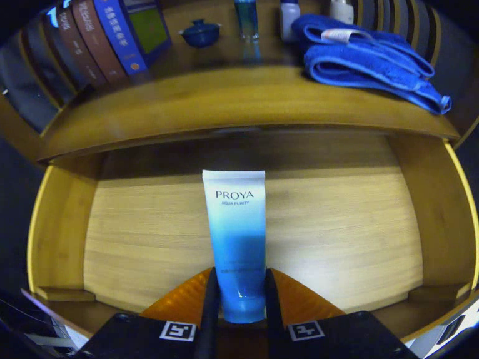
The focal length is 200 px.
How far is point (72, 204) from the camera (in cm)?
22.2
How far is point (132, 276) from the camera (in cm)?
22.1
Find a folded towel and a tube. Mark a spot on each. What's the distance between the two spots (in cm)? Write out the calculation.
Folded towel: at (364, 57), depth ≈ 12.5 cm
Tube: at (236, 239), depth ≈ 12.6 cm
Gap in the image plane ≈ 21.4 cm
Depth gap = 12.6 - 12.5 = 0.1 cm
Total distance = √(gap in the image plane² + depth gap²) = √(21.4² + 0.1²) = 21.4 cm
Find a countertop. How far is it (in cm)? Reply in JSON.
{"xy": [214, 98], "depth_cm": 17.5}
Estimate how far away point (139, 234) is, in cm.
24.7
